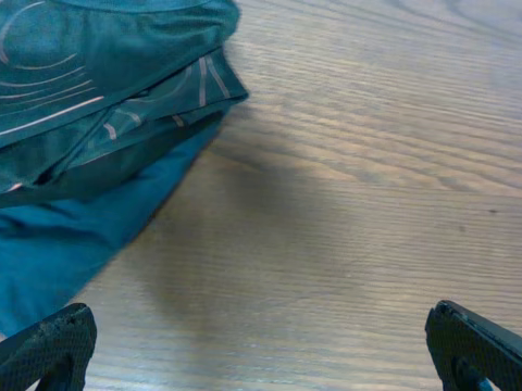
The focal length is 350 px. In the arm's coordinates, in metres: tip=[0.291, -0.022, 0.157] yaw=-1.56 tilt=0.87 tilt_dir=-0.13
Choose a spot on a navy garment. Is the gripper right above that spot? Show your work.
Navy garment: pixel (7, 261)
Spot straight below the gripper: (220, 337)
Error right in the image ~ -0.122 m
Error up in the image ~ 0.035 m
Image right, in the arm's axes = (cos(yaw), sin(yaw)) = (cos(-1.56), sin(-1.56)) = (0.011, -1.000)
Image up, in the arm's axes = (-sin(yaw), cos(yaw)) = (1.000, 0.011)
Move = error right * image right + error up * image up = -0.122 * (0.011, -1.000) + 0.035 * (1.000, 0.011) = (0.034, 0.122) m
Target = tip + move = (0.291, -0.022) + (0.034, 0.122) = (0.325, 0.100) m
Length of the move = sqrt(0.034**2 + 0.122**2) = 0.127 m
Lined up (within 0.02 m)? 0.127 >= 0.02, so no
